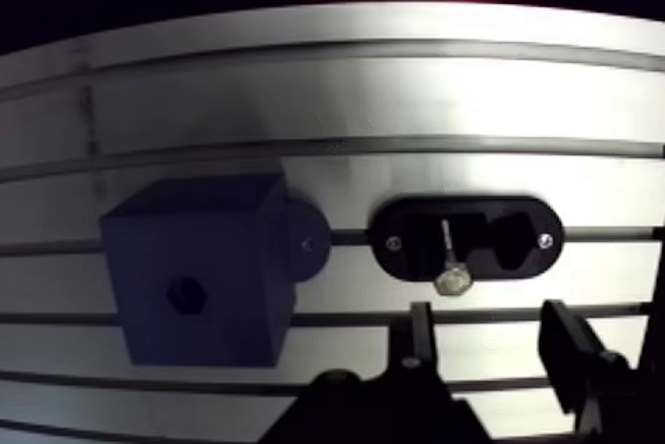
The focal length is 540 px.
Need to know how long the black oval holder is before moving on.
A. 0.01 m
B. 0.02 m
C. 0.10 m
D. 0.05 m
C.

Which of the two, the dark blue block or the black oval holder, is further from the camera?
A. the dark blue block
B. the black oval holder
B.

